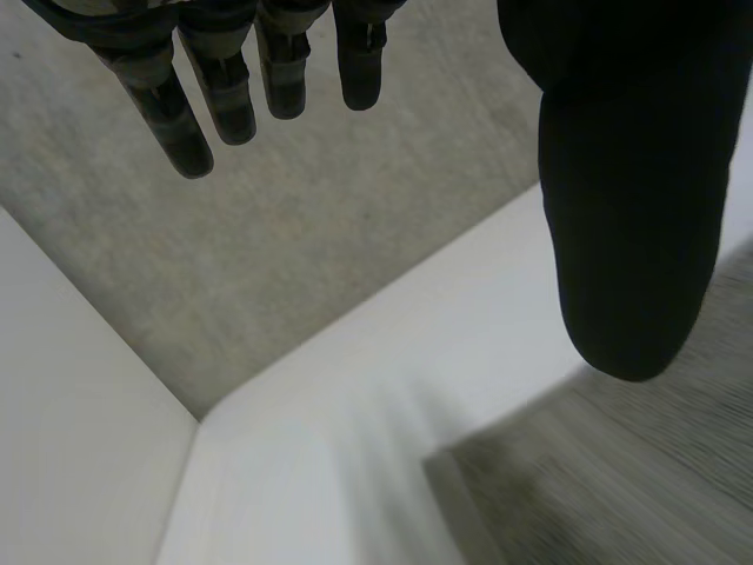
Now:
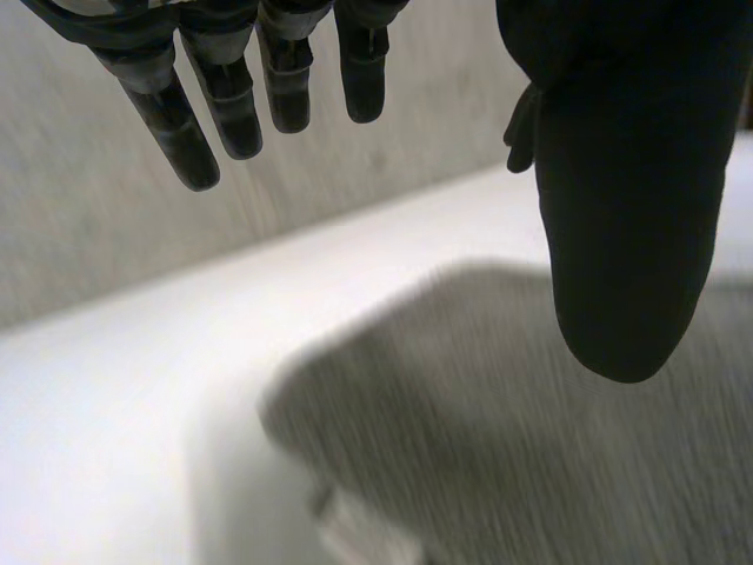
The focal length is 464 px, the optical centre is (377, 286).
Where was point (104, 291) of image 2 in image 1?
[392, 273]
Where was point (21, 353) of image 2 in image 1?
[357, 338]
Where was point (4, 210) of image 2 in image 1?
[305, 219]
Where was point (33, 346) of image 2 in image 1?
[362, 331]
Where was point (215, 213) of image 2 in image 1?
[472, 174]
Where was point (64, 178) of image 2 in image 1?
[343, 177]
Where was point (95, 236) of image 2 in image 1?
[376, 223]
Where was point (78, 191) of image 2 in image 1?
[355, 186]
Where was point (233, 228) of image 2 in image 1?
[490, 185]
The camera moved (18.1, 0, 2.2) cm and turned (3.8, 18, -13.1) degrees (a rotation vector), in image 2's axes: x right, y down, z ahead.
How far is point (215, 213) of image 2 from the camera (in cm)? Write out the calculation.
Match in image 1: (472, 174)
Lens distortion: small
Corrected for the turn = (472, 174) rotated by (-3.8, -18, 13.1) degrees = (344, 215)
Disparity in x = 344 - 215 = 129 px
Pixels from centre = 344 - 377 = -33 px
Depth = (focal length * move right - pixels from centre * move ahead) / disparity = (464 * 18.1 - (-33) * 2.2) / 129 = (8398.4 - (-72.6)) / 129 = 8471 / 129 = 65.7 cm
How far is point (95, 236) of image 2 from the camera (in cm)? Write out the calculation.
Match in image 1: (376, 223)
Lens distortion: small
Corrected for the turn = (376, 223) rotated by (-3.8, -18, 13.1) degrees = (239, 236)
Disparity in x = 239 - 95 = 144 px
Pixels from centre = 239 - 377 = -138 px
Depth = (focal length * move right - pixels from centre * move ahead) / disparity = (464 * 18.1 - (-138) * 2.2) / 144 = (8398.4 - (-303.6)) / 144 = 8702 / 144 = 60.4 cm
